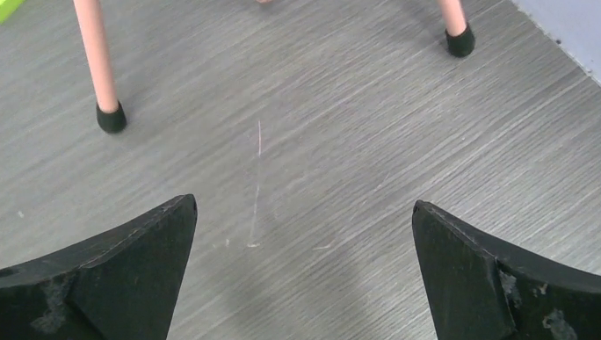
Q: What's the camera's distance to the surface at (504, 261)? (in inches) Answer in JSON.
A: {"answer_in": 3.4}
Q: what is distance of the surface at (511, 296) to the camera
(in inches) Answer in JSON.
A: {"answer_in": 3.0}
Q: Please determine how far apart the surface at (175, 36) and the surface at (24, 110) are. (in inches) Answer in JSON.
A: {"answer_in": 5.6}
Q: Which of the surface at (24, 110) and the surface at (497, 274) is at the greater distance from the camera? Answer in JSON.
A: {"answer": "surface at (24, 110)"}
Q: In terms of distance to the camera, which is greater: the surface at (175, 36) or the surface at (365, 329)? Answer in JSON.
A: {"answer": "surface at (175, 36)"}
Q: How far from the camera would you say the surface at (391, 24) is? (in inches) Answer in JSON.
A: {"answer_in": 12.4}
